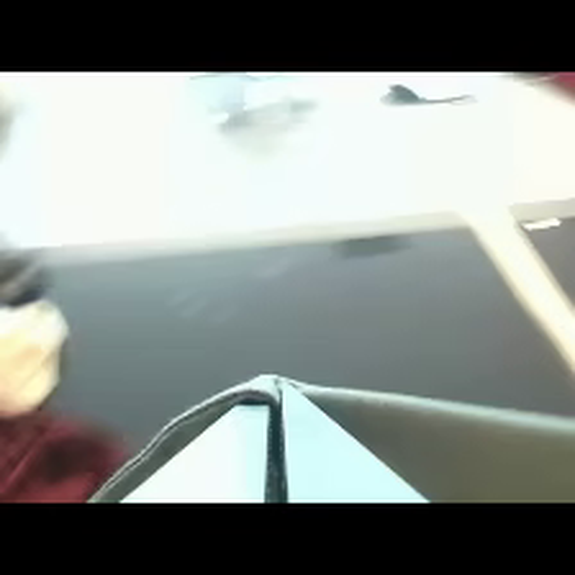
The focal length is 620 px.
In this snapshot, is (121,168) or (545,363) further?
(121,168)

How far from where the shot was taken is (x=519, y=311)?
0.938m

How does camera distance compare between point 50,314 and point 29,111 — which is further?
point 29,111

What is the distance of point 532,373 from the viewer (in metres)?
0.852

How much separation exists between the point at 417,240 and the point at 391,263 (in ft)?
0.259

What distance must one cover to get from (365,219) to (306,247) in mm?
143

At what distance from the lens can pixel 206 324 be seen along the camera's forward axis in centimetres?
91.5

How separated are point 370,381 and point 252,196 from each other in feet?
1.542

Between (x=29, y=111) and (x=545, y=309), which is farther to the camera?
(x=29, y=111)

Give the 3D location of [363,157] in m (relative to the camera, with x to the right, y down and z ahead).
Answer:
(0.194, -0.287, 1.258)

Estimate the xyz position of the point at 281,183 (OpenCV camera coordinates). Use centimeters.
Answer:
(2.5, -22.1, 118.9)

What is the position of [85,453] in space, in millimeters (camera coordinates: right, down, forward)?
(-214, 182, 723)

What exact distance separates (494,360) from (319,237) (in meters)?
0.360

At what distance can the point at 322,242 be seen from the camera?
3.446 ft

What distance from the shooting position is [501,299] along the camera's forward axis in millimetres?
958

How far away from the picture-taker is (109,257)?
102.8cm

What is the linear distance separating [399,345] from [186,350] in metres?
0.306

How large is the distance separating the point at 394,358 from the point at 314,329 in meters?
0.122

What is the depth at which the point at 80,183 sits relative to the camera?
1184 millimetres

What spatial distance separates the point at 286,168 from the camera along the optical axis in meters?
1.227

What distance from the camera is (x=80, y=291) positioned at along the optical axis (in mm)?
971
